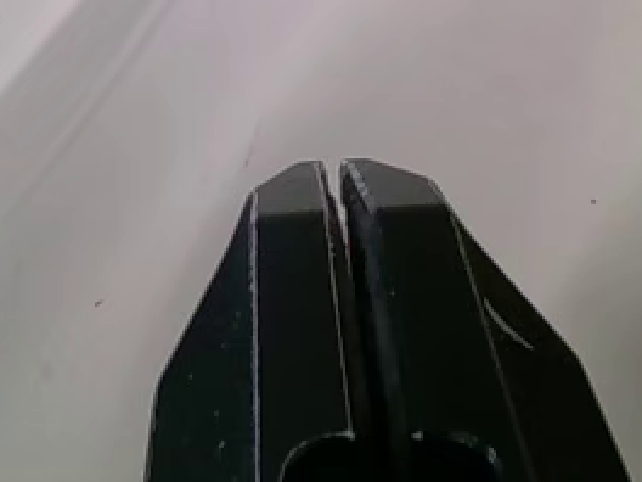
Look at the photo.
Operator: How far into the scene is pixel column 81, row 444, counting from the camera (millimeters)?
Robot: Its depth is about 250 millimeters.
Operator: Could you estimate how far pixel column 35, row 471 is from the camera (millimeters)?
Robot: I'd say 257 millimeters.
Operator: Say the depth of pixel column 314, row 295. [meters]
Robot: I'd estimate 0.075 meters.
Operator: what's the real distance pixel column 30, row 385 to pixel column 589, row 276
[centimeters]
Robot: Straight line: 17.0 centimeters.
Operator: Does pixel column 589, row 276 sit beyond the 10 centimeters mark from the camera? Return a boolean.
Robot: True
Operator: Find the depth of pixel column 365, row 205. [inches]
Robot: Close to 3.2 inches.
